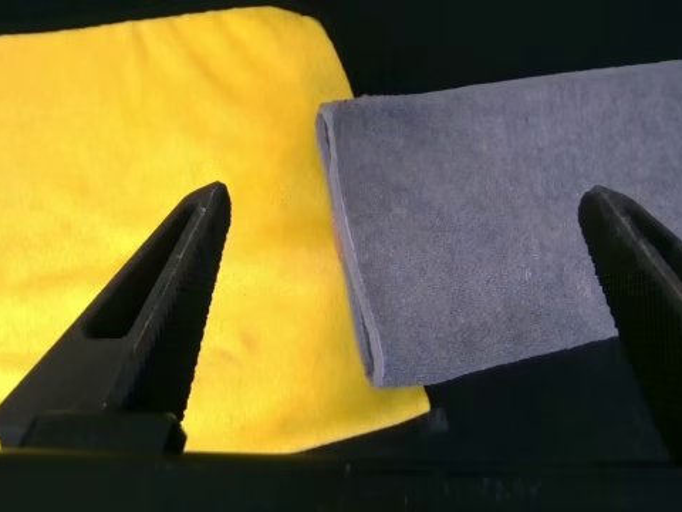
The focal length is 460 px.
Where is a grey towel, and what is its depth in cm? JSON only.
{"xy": [465, 165], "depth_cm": 29.8}
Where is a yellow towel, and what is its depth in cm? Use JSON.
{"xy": [73, 125], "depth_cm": 25.5}
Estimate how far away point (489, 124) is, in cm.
30.6
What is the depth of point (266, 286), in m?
0.262
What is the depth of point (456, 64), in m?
0.311
